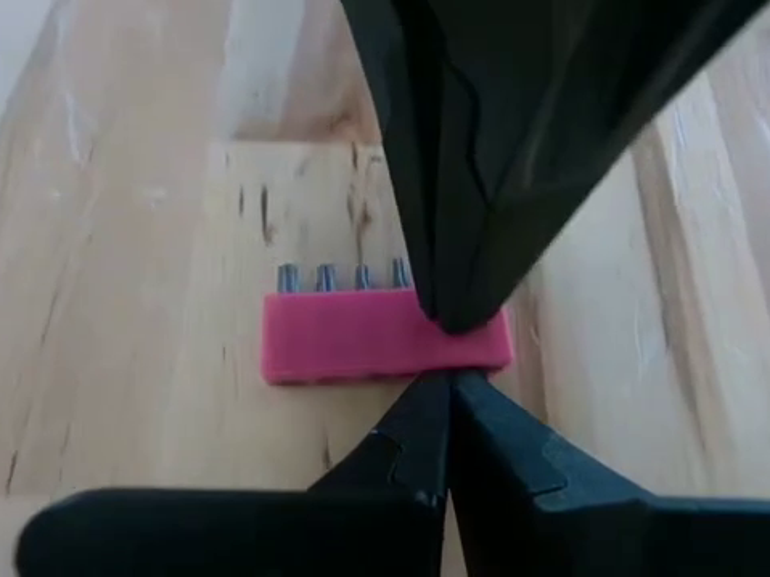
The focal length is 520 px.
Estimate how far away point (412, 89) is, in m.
0.060
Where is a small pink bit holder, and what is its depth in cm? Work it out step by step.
Position in the image: (385, 335)
Endpoints: (263, 340), (509, 330)
Span in pixels = √((509 - 263)² + (340 - 330)²) = 246 px
Physical span ≈ 4.7 cm
Distance from the camera = focal length · physical span / span in pixels = 520 · 4.7 / 246 = 9.9 cm
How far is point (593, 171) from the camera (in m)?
0.069
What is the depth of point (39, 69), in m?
0.127
